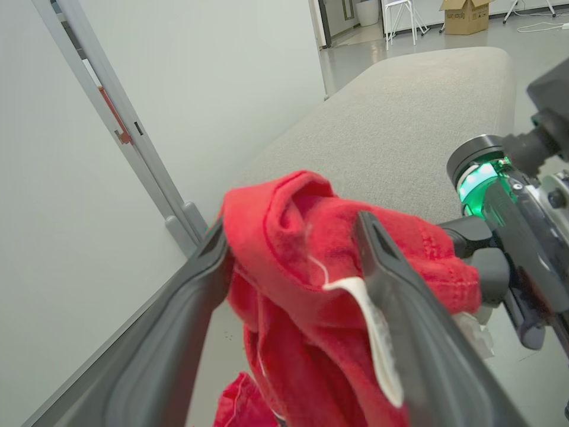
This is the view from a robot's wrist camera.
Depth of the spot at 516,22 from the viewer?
Approximately 252.8 centimetres.
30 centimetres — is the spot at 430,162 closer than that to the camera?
no
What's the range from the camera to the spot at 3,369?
Somewhere near 57.2 centimetres.
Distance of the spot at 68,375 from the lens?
Depth: 67.8 centimetres.
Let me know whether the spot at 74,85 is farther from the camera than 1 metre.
no
